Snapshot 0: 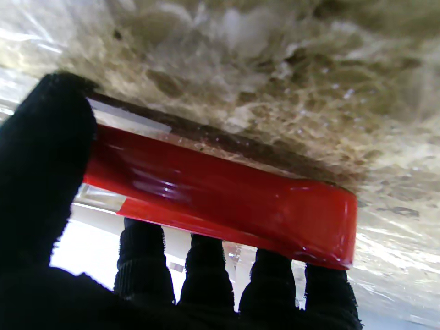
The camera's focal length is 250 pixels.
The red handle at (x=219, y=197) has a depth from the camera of 3.3 inches.
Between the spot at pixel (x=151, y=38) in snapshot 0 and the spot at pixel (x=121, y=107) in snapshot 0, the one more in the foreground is the spot at pixel (x=151, y=38) in snapshot 0.
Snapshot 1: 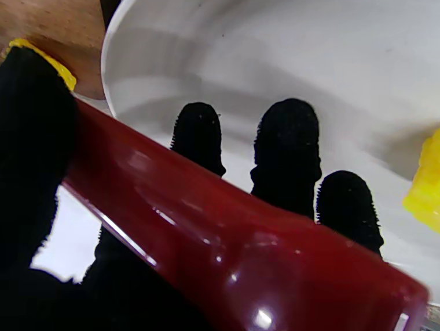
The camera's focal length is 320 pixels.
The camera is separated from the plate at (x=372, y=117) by 5.9 inches.
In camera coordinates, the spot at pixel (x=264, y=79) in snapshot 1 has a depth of 6.0 inches.
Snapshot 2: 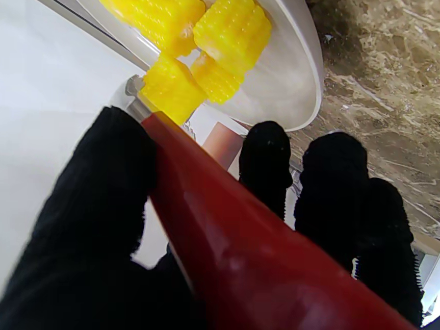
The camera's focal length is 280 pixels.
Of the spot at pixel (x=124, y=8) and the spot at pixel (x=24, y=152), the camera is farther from the spot at pixel (x=24, y=152).
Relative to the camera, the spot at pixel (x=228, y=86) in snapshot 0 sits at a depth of 2.7 inches.
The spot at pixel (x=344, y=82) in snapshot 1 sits 5.5 inches from the camera.
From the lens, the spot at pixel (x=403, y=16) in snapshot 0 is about 1.7 inches away.
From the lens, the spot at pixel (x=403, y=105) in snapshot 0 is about 2.4 inches away.
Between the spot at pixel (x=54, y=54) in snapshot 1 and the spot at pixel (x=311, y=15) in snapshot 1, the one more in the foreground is the spot at pixel (x=311, y=15) in snapshot 1.
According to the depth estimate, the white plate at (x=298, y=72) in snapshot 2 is 8.0 inches from the camera.
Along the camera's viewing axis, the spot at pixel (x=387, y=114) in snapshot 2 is 8.4 inches out.
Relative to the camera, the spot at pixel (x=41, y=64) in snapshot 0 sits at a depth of 3.1 inches.
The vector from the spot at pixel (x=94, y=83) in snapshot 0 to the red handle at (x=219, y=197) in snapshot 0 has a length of 2.3 inches.
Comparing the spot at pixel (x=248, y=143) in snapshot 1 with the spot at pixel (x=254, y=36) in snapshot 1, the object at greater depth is the spot at pixel (x=248, y=143) in snapshot 1.
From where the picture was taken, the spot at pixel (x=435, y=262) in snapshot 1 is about 8.4 inches away.
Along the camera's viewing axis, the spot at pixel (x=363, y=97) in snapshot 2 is 8.4 inches out.
